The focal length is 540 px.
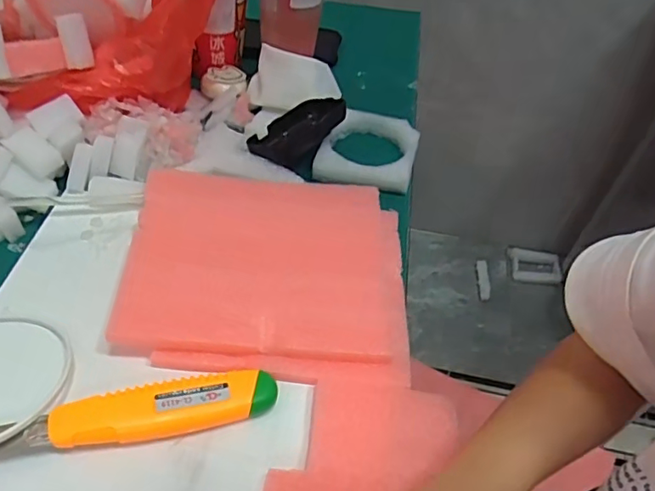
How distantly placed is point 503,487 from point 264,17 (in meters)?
0.493

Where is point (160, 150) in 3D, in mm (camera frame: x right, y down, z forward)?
(-154, -87, 490)

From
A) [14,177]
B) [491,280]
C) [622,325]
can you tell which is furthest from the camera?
[491,280]

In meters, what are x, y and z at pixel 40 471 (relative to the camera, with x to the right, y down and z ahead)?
(-0.174, 0.136, 0.302)

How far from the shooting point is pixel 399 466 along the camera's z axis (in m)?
0.327

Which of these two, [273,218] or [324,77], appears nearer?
[273,218]

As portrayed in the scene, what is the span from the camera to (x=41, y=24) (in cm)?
50.7

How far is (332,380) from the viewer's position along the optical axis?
36.5 cm

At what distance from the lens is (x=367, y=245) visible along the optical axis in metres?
0.448

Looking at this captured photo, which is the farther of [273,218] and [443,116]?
[443,116]

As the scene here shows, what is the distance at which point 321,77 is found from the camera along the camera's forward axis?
1.905ft

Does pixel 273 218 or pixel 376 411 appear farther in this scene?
pixel 273 218

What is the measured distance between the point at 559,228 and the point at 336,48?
100.6 cm

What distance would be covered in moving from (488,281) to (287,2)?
105.6 centimetres

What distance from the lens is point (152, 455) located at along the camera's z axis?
0.315m

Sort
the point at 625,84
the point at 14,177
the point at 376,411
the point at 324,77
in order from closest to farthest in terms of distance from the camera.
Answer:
the point at 376,411
the point at 14,177
the point at 324,77
the point at 625,84

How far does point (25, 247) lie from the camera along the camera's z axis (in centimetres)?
42.9

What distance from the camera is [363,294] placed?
411mm

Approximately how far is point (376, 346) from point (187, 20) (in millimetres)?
322

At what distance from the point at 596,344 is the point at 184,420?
0.792 feet

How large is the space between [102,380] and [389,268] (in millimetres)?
232

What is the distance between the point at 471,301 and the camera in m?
1.420

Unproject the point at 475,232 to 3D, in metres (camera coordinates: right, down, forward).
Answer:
(0.391, -0.031, 1.522)
